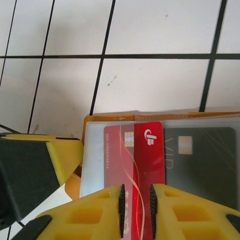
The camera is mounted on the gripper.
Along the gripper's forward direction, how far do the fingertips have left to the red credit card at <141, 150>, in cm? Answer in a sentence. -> The approach-axis offset between the TCP and the red credit card at <141, 150> is 4.6 centimetres.
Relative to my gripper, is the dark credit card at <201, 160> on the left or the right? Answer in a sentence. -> Measured against the claw, the dark credit card at <201, 160> lies right.
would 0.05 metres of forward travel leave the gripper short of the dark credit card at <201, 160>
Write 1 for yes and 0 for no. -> 0
